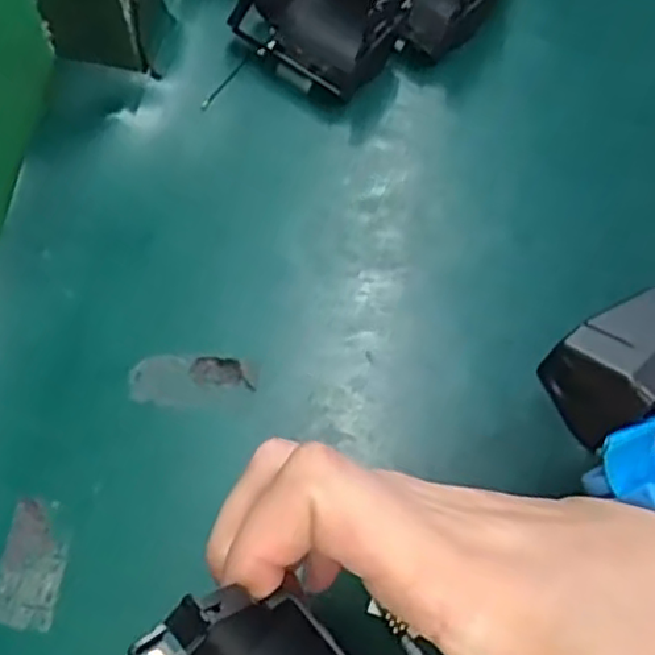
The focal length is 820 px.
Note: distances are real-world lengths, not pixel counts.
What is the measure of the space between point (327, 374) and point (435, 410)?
4.3cm

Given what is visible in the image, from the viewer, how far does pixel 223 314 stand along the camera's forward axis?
32.5cm

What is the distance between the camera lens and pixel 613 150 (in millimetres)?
383

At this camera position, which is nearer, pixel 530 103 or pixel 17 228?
pixel 17 228

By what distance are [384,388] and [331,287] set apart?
2.01 inches

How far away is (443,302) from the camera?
1.097 feet

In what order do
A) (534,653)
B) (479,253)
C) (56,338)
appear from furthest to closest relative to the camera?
(479,253) > (56,338) > (534,653)

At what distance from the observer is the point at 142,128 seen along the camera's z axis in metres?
0.370

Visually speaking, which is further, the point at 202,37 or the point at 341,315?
the point at 202,37

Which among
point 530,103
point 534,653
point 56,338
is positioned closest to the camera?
point 534,653

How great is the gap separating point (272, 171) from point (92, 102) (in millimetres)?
87

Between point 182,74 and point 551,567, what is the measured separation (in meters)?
0.293

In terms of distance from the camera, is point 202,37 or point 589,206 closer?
point 589,206

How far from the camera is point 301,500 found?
17.9 cm

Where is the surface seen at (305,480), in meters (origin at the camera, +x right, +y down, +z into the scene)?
(-0.005, 0.034, 0.180)

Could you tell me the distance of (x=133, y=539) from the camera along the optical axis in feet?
0.913

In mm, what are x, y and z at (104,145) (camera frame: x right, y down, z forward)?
(-98, -80, 362)

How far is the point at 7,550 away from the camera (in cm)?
27.4

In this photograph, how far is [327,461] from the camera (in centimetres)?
18.1

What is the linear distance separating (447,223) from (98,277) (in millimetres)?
148

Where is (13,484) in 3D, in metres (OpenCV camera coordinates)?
(-0.111, 0.056, 0.283)

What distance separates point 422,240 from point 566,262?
60mm

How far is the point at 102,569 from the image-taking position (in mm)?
273
